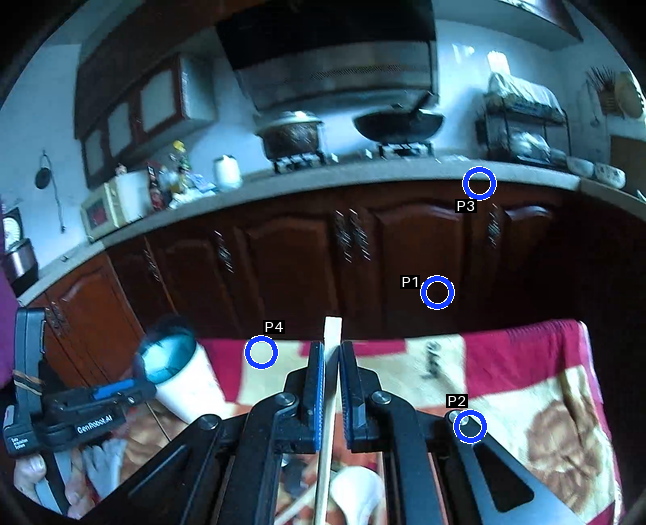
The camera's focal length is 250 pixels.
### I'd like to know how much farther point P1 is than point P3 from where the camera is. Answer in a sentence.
Seen from the camera, point P1 lies further off than point P3 by about 19.1 centimeters.

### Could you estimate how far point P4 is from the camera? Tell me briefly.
Measured from the camera, point P4 is 39.0 centimeters away.

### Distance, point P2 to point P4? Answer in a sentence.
Point P4 lies at a distance from point P2 of about 36.6 centimeters.

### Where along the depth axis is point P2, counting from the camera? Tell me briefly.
Point P2 sits 6.2 centimeters from the camera.

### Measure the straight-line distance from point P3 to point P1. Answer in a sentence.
The segment joining point P3 and point P1 has a length of 36.2 centimeters.

